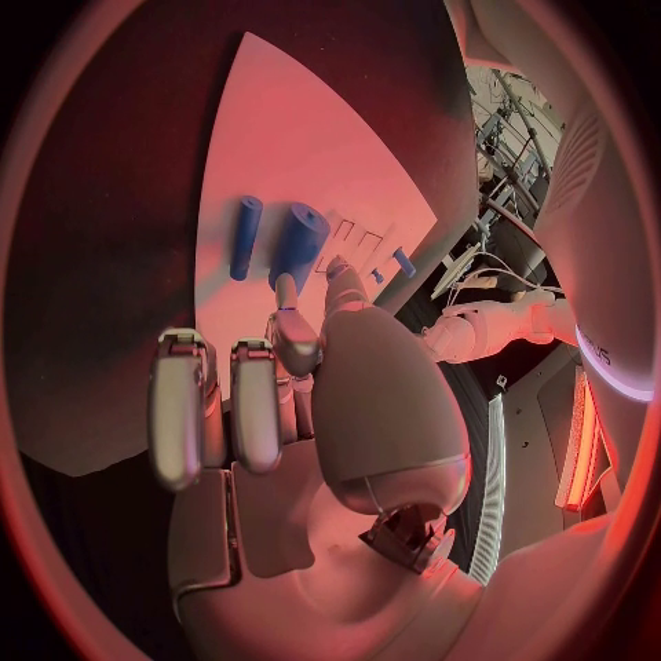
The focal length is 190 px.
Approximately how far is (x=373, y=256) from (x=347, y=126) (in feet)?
0.543

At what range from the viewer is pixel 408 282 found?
1.738ft

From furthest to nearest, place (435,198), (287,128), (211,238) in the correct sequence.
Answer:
(435,198)
(211,238)
(287,128)

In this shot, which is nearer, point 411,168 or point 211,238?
point 211,238

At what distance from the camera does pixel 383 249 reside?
0.837ft

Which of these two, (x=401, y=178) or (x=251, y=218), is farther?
(x=401, y=178)

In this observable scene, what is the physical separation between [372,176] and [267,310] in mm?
155

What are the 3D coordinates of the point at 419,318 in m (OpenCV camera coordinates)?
(0.990, -0.092, 1.803)

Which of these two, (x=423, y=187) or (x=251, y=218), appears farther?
(x=423, y=187)

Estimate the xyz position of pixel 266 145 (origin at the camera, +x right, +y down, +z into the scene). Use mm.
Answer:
(-34, -85, 83)

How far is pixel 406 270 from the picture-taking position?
267 mm

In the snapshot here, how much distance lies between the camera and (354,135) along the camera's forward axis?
4.21 inches

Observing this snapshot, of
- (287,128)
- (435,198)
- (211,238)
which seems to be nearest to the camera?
(287,128)

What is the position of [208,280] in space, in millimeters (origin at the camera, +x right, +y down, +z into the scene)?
(-90, -30, 124)

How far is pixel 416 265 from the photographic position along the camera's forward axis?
1.415ft

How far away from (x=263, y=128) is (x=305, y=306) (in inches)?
7.19

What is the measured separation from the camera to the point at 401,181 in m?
0.170

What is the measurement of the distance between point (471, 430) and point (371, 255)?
2323 millimetres

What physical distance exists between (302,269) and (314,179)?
0.181ft

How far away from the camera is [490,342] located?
0.336 metres

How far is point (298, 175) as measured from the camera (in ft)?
0.359

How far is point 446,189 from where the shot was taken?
0.781 feet

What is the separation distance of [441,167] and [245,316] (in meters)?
0.295
